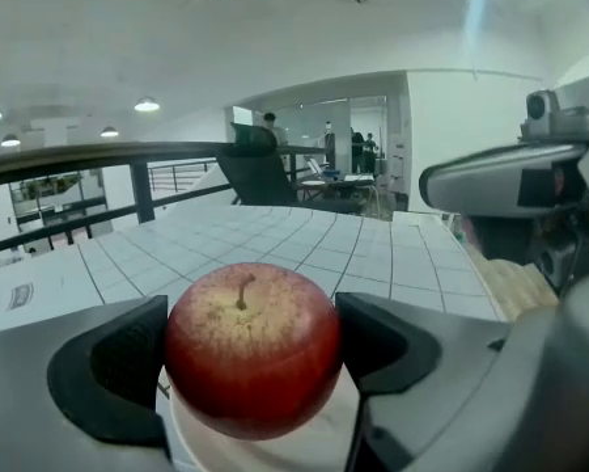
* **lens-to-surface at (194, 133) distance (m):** 3.8
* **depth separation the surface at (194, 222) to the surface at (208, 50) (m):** 2.1
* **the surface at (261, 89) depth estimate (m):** 2.9
